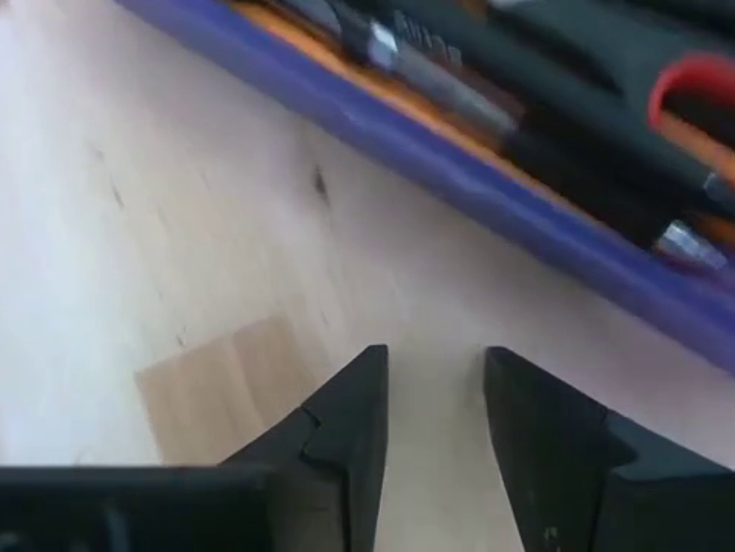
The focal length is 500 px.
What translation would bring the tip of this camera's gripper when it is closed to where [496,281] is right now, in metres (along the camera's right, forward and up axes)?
(0.014, 0.005, 0.018)

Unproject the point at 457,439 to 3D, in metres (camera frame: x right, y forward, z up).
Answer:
(0.020, 0.111, -0.037)

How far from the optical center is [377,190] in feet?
0.390

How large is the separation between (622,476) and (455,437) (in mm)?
59

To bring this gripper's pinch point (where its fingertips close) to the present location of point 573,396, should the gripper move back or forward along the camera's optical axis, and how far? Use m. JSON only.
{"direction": "back", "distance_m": 0.031}

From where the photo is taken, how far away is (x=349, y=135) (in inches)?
4.48

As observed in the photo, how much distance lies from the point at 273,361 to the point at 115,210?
5.4 cm

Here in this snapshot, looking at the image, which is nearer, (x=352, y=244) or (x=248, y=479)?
(x=248, y=479)

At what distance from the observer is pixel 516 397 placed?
83mm

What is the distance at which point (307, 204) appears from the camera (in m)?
0.120

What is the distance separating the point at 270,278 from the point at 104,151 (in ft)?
0.176

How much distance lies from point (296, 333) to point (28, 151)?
83mm

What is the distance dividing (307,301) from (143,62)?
0.247 ft

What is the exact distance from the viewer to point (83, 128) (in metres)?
0.128

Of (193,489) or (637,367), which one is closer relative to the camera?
(193,489)

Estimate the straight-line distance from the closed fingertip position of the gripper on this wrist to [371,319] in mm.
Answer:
19

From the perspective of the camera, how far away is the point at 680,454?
2.33 inches

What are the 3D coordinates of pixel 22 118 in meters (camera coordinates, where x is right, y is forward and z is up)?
(-0.088, 0.129, 0.040)

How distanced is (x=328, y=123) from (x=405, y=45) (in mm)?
26

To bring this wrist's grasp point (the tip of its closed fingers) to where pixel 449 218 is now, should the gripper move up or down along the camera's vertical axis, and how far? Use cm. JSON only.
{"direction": "up", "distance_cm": 3.2}

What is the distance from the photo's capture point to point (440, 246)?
11.6 cm

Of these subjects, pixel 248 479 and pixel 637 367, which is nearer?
pixel 248 479

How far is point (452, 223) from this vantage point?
0.116 meters

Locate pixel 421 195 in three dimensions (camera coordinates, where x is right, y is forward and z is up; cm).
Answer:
(1.3, 11.8, 1.9)

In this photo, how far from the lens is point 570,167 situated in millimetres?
96
